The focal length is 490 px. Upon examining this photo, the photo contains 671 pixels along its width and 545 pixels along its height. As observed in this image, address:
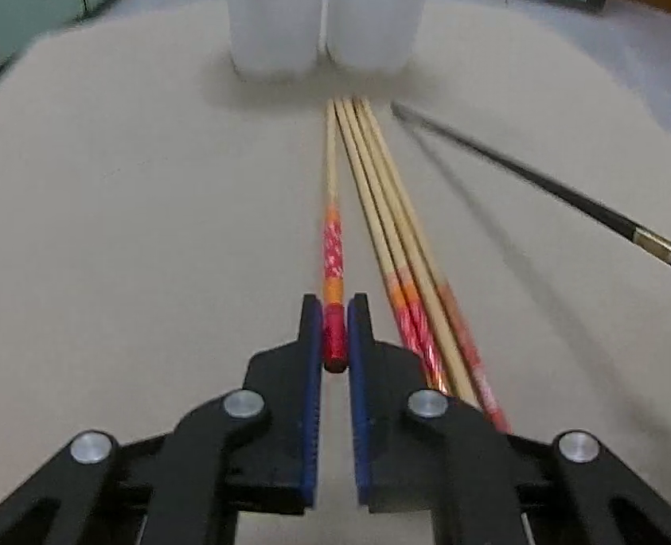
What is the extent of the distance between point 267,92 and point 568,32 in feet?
6.05

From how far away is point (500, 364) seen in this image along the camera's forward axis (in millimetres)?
199

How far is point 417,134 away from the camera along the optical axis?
0.30 m

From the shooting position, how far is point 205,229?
0.24 metres

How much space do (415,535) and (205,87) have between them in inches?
12.07

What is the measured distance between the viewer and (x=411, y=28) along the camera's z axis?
1.067 feet

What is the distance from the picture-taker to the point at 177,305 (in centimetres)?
21.2

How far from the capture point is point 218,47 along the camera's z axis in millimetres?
362

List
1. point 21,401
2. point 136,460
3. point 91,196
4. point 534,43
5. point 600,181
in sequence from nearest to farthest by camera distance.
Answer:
point 136,460, point 21,401, point 91,196, point 600,181, point 534,43

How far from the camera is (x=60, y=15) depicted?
138.1 centimetres

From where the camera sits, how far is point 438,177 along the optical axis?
273mm

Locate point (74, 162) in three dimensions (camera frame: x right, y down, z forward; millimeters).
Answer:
(-163, -63, 269)

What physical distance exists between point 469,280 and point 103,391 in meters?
0.17

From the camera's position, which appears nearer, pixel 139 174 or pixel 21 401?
pixel 21 401

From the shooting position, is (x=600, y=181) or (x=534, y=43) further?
(x=534, y=43)

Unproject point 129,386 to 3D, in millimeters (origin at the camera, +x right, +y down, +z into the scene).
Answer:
(-84, 49, 186)

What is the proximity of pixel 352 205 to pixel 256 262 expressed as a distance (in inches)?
2.40
